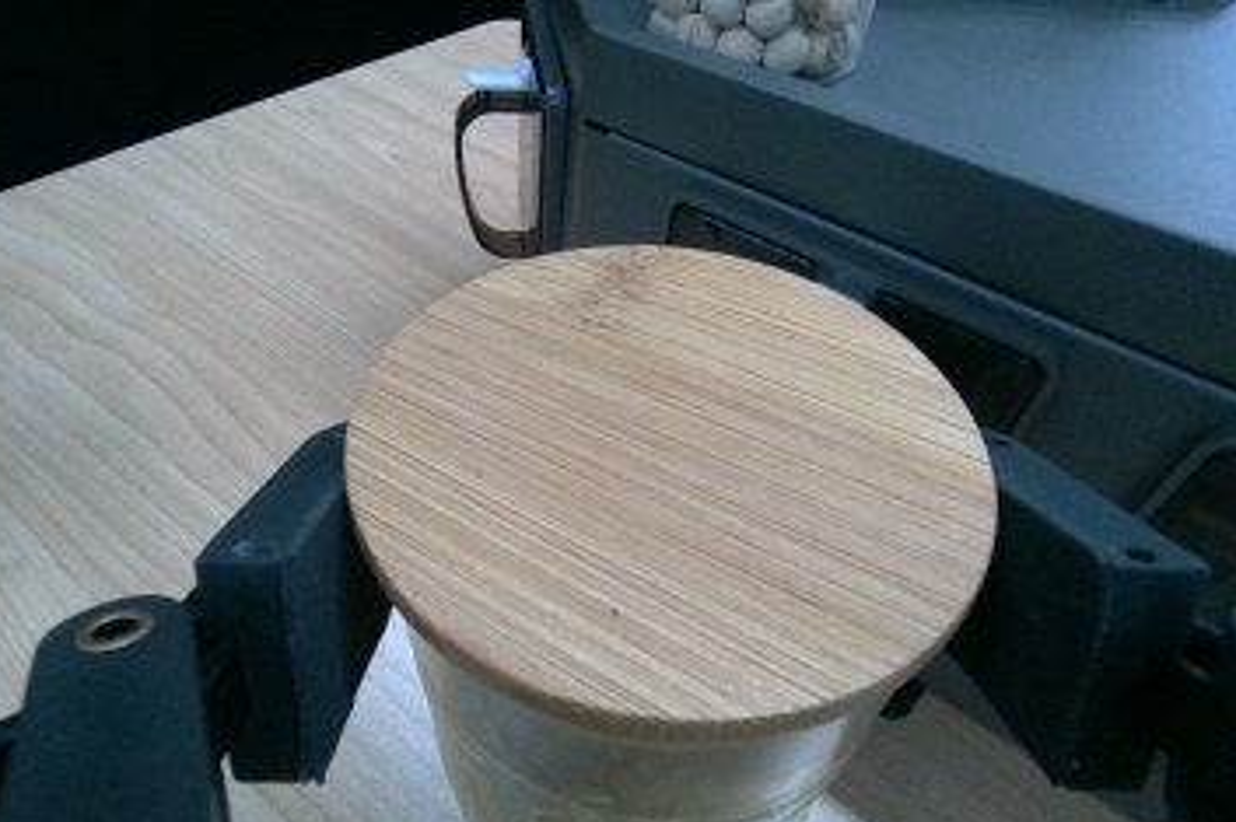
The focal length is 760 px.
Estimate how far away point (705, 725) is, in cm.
5.1
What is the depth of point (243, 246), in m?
0.348
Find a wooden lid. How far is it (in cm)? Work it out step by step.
Pixel: (674, 501)
Endpoints: (351, 493), (992, 493)
Size in the image = 992 - 351 = 641 px
Real size ~ 5.4 cm
Distance = focal length * real size / size in the image = 760 * 5.4 / 641 = 6.4 cm
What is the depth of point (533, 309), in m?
0.079
